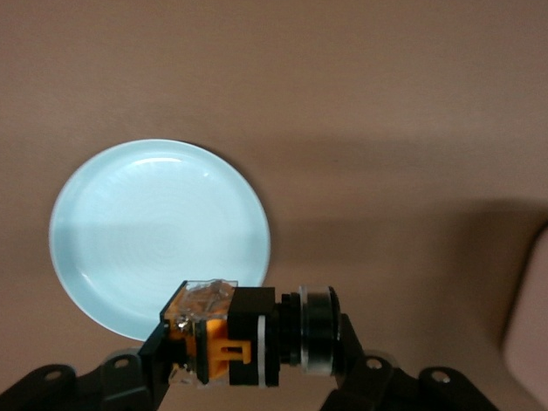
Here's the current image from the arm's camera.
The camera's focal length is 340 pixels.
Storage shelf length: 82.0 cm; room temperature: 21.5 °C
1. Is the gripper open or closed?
Partly closed, around an object
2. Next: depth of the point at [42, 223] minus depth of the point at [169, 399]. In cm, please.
-4.6
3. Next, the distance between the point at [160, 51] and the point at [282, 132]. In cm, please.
12.2
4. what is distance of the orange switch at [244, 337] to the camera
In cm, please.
12.5
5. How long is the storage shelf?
The storage shelf is 82.0 cm long.
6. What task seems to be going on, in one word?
Placing
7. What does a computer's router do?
A router passes data between networks, such as a home network and the internet.
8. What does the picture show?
Black gripper fingers hold a black and orange part with a clear cover near a round, light blue plate on a brown surface.
